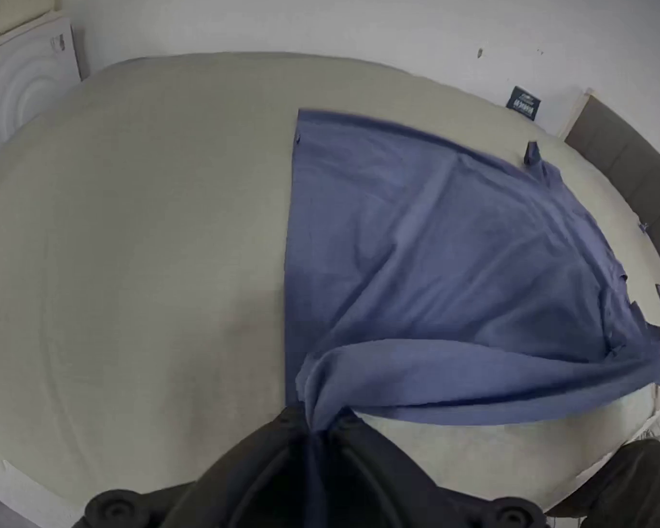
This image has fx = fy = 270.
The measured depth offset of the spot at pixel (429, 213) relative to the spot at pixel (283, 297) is 69 mm.
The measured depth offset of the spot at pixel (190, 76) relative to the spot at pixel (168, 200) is 274 mm.
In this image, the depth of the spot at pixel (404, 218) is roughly 267 mm.
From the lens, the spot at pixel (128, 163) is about 277 mm away.
